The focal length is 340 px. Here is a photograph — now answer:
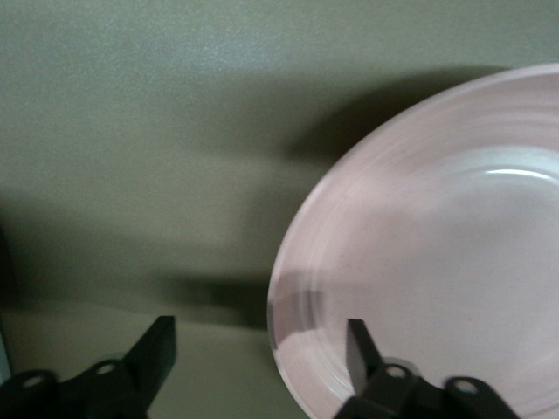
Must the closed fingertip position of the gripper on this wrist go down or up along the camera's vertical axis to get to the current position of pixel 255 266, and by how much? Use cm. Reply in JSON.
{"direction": "up", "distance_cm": 3.6}

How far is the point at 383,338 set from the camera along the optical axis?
0.174 metres

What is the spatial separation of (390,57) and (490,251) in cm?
9.8

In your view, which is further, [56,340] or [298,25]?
[56,340]

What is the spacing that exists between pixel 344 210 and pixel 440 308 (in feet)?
0.241

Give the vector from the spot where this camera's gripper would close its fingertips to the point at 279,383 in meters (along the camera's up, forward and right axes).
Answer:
(-0.035, 0.027, 0.009)

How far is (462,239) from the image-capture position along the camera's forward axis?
0.502ft

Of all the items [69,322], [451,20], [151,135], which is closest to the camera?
[451,20]

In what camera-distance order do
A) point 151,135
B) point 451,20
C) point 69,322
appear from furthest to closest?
point 69,322 > point 151,135 > point 451,20

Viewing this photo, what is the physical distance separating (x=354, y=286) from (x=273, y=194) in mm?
60

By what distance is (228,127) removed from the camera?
0.141 meters

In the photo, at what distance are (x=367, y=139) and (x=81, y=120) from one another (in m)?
0.118

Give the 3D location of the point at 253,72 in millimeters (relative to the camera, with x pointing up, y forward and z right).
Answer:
(55, 132, -11)

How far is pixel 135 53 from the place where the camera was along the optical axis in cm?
13.2

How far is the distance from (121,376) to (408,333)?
133mm

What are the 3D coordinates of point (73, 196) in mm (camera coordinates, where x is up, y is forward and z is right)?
(8, 155, -96)

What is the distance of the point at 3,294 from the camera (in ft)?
0.578

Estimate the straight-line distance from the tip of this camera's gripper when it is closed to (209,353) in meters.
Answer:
0.039

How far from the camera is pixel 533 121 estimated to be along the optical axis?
0.129 meters

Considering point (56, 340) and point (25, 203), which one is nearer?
point (25, 203)

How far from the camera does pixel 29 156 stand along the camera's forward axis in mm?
149

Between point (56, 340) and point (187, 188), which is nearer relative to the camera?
point (187, 188)

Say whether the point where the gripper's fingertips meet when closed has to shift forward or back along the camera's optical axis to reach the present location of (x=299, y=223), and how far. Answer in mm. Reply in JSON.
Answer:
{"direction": "back", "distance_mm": 31}

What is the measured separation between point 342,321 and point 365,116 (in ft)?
0.326

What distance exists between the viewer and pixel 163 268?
0.546 feet

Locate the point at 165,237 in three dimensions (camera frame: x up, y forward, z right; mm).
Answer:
(-12, 160, -55)

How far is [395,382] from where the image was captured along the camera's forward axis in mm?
103
